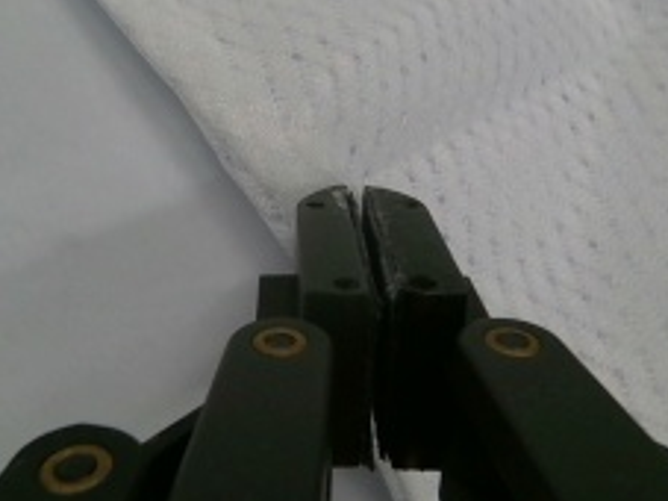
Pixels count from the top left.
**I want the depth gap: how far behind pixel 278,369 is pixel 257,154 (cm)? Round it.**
4 centimetres

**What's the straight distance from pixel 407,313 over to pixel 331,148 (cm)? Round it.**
5 centimetres

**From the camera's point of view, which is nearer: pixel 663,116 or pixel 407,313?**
pixel 407,313

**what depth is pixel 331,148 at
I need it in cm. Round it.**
12 centimetres

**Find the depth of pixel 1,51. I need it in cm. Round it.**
11 centimetres

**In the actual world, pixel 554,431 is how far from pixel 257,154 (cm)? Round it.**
7 centimetres

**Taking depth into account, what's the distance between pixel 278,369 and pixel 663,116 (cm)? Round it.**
15 centimetres

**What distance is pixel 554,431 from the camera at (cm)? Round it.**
6 centimetres

